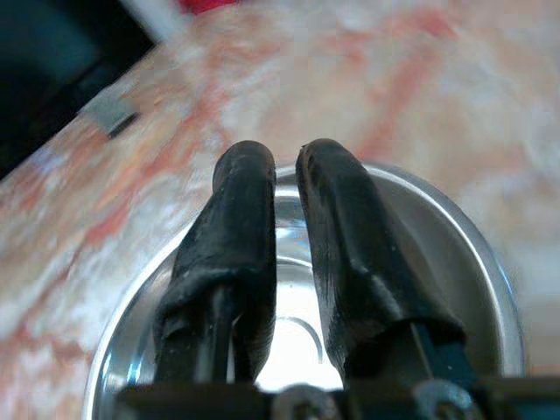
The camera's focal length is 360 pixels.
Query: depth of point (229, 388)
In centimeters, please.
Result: It's 5 centimeters away.
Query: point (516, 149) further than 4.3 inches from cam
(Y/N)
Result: Y
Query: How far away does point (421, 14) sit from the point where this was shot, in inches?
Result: It's 13 inches away.
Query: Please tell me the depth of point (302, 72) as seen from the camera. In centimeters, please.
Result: About 37 centimeters from the camera.
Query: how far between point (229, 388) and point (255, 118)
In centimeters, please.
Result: approx 32 centimeters
